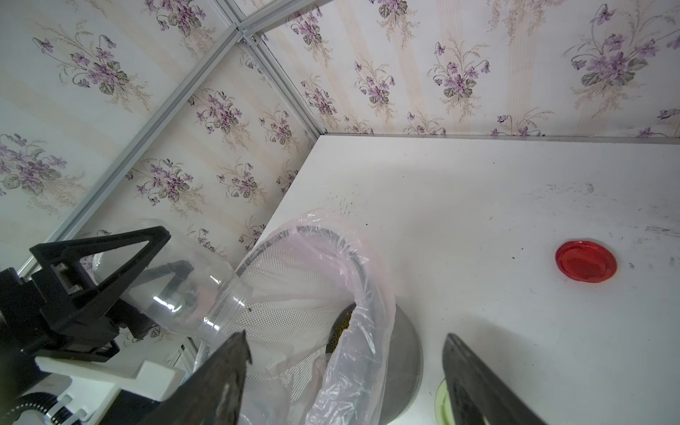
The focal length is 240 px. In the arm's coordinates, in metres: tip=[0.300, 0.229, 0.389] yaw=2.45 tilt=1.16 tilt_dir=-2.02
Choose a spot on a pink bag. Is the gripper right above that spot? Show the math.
Pink bag: at (364, 294)
Where the gripper would land: (462, 385)
Gap right in the image ~ -0.038 m
Gap up in the image ~ 0.057 m
Image right, in the arm's axes = (cos(yaw), sin(yaw)) = (cos(2.45), sin(2.45)) = (-0.770, 0.638)
Image up, in the arm's axes = (-sin(yaw), cos(yaw)) = (-0.638, -0.770)
Move = gap right * image right + gap up * image up = -0.038 * (-0.770, 0.638) + 0.057 * (-0.638, -0.770) = (-0.007, -0.068) m
New position = tip + move = (0.300, 0.229) + (-0.007, -0.068) = (0.293, 0.161) m
Length of the move = sqrt((-0.007)**2 + (-0.068)**2) = 0.068 m
Lined up (within 0.02 m)? 0.068 >= 0.02, so no
